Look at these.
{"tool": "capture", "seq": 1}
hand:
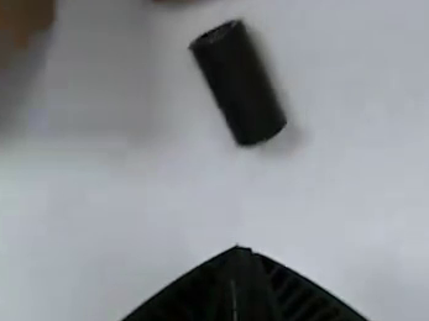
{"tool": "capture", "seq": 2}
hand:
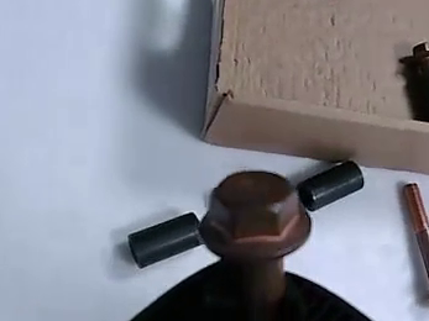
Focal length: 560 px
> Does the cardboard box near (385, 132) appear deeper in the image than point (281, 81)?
Nope.
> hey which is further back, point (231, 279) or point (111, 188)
Point (111, 188).
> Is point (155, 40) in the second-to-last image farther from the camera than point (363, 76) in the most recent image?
Nope.
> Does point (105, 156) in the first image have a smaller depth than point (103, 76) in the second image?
Yep.
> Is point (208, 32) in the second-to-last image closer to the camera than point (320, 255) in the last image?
Yep.
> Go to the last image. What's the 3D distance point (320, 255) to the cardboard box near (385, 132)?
Roughly 7.8 cm.
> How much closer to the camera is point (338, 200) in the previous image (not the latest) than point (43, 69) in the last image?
11.4 cm.
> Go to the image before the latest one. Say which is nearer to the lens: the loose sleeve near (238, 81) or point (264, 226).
The loose sleeve near (238, 81).
